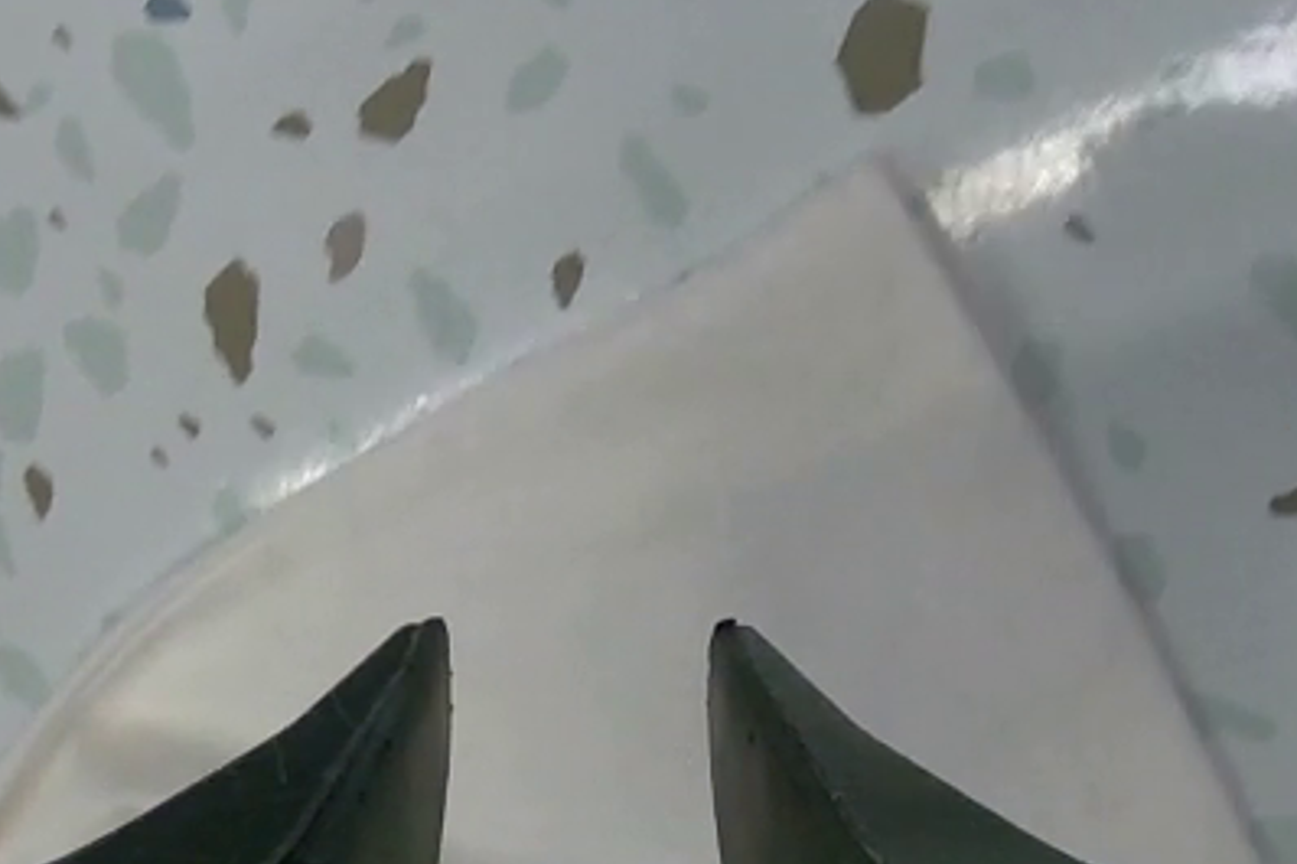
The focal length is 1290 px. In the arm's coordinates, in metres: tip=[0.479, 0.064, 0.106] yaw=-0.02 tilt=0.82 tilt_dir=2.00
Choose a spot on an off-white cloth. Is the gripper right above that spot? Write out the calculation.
Off-white cloth: pixel (796, 448)
Where the gripper would land: (792, 528)
Error right in the picture ≈ 0.001 m
Error up in the picture ≈ 0.014 m
Picture right, in the arm's axes = (cos(yaw), sin(yaw)) = (cos(-0.02), sin(-0.02)) = (1.000, -0.020)
Picture up, in the arm's axes = (-sin(yaw), cos(yaw)) = (0.020, 1.000)
Move = error right × picture right + error up × picture up = 0.001 × (1.000, -0.020) + 0.014 × (0.020, 1.000) = (0.001, 0.014) m
Target = tip + move = (0.479, 0.064) + (0.001, 0.014) = (0.480, 0.078) m
Distance to move = √(0.001² + 0.014²) = 0.014 m
Lined up (within 0.02 m)? 0.014 < 0.02, so yes
